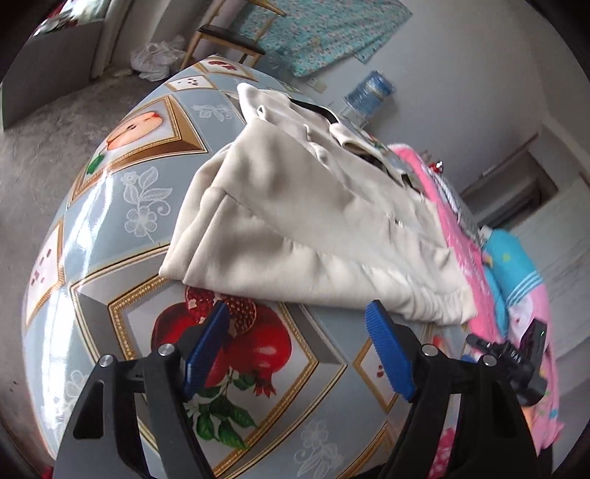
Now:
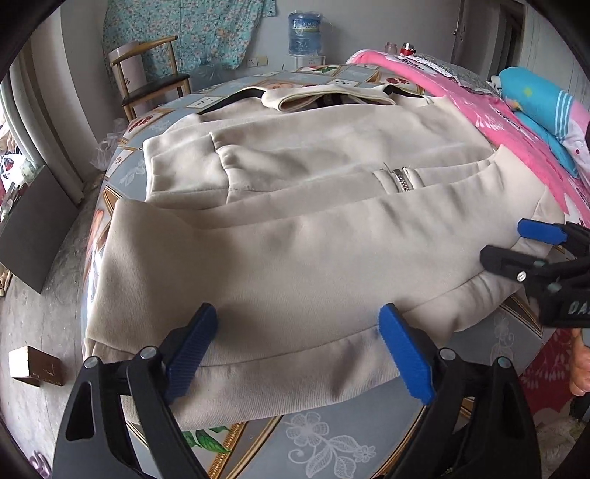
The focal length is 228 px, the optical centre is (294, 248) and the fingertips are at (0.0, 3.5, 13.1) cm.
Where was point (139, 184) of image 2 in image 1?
[216, 128]
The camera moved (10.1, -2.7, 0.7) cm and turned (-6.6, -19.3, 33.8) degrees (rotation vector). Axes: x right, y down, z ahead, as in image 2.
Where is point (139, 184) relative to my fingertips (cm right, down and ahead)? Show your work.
Same point in image 1: (216, 128)
Lens distortion: too large to triangulate
Depth: about 21.0 cm
Right of the camera: about -17.9 cm
Down from the camera: about -7.4 cm
Offset = (right, down, depth) - fingertips = (-17.9, -7.4, 21.0) - (0.0, 3.5, 13.1) = (-17.9, -10.9, 7.9) cm
Between the fingers? no
